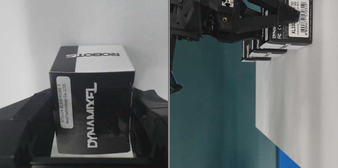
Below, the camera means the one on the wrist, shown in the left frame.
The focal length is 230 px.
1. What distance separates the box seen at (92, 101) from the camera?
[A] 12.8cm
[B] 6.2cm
[A]
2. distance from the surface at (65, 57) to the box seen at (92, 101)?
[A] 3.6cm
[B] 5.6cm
[A]
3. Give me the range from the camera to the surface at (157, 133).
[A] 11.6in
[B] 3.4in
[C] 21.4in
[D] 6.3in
[B]
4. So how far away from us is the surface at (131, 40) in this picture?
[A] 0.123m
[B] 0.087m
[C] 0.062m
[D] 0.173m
[D]
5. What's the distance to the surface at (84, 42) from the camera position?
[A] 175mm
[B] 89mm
[A]
